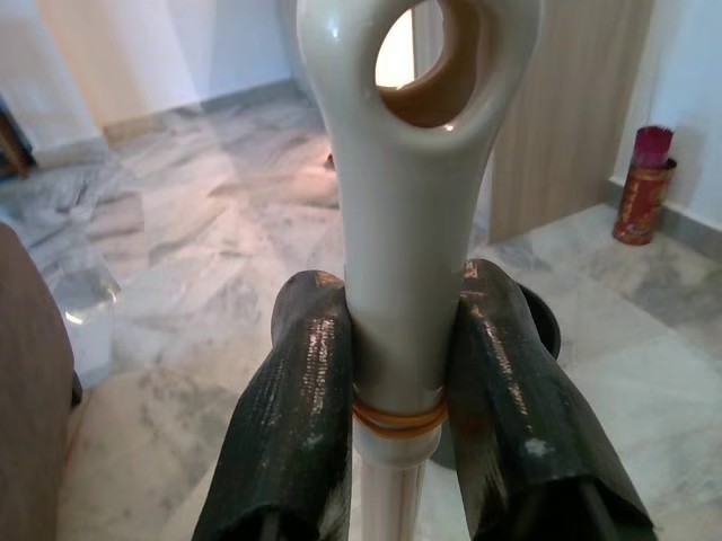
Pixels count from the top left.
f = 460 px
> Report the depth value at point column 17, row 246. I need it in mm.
929 millimetres
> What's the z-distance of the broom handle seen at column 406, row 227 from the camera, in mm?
67 millimetres
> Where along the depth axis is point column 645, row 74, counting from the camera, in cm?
120.2 centimetres
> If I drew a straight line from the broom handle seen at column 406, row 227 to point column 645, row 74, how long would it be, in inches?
56.5 inches
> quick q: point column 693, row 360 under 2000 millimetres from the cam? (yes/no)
yes
